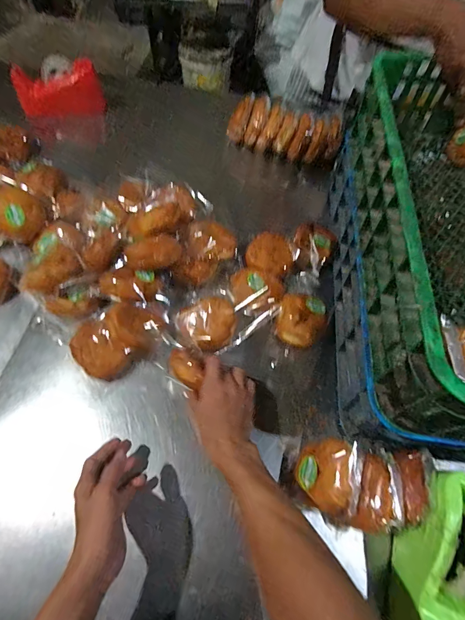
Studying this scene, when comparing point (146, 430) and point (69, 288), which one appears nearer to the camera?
point (146, 430)

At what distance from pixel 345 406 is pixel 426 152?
558 mm

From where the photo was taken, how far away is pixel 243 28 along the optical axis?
228.8 centimetres

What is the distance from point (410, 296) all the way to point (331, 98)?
3.094 feet

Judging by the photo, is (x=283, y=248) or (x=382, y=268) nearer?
(x=382, y=268)

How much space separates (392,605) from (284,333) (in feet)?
1.240

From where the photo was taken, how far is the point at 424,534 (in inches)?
15.74

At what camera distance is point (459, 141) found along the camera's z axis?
645 mm

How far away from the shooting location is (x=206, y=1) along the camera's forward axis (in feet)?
6.705

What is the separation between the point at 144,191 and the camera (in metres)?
0.708

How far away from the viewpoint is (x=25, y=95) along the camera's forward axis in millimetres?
883

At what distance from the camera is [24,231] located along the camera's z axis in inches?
25.73

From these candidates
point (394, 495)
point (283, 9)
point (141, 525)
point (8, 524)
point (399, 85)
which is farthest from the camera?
point (283, 9)

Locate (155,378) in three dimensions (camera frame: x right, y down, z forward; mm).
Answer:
(-126, 111, 551)

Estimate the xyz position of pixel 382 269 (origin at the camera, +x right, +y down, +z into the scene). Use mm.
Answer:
(195, -54, 440)

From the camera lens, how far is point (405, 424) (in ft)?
1.282

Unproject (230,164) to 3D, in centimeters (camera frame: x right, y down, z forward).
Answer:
(-0.7, -40.3, 93.6)

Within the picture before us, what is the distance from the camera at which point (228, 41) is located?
2.295 m

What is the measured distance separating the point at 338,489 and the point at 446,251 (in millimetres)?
412

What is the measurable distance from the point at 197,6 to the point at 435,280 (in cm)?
246.1

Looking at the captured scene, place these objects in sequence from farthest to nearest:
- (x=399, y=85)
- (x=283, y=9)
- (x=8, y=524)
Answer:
(x=283, y=9) > (x=399, y=85) > (x=8, y=524)

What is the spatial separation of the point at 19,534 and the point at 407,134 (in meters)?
1.002

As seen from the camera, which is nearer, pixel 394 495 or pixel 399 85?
pixel 394 495
